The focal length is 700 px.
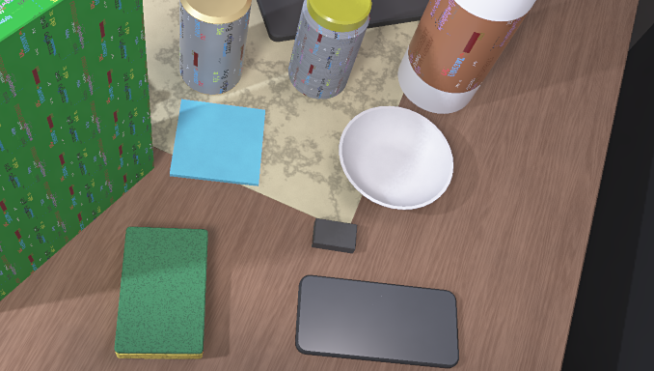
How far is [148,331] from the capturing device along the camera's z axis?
0.579 meters

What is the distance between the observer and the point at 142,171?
2.147ft

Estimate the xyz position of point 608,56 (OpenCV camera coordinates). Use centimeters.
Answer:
(33.8, -15.5, 85.0)

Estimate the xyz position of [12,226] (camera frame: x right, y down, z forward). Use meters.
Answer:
(-0.238, 0.031, 0.521)

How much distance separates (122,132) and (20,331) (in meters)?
0.190

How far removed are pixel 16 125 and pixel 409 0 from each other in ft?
1.672

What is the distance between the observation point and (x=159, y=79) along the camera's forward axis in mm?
719

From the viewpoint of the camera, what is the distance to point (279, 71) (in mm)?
751

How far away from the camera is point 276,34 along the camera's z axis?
2.486 feet

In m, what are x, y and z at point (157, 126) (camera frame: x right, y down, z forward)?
(-0.170, -0.060, 0.694)

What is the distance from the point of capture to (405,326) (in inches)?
25.25

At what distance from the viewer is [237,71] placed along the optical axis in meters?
0.706

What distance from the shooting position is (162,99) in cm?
70.9

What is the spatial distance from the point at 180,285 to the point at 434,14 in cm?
34.5

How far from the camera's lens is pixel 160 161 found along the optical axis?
0.678 m
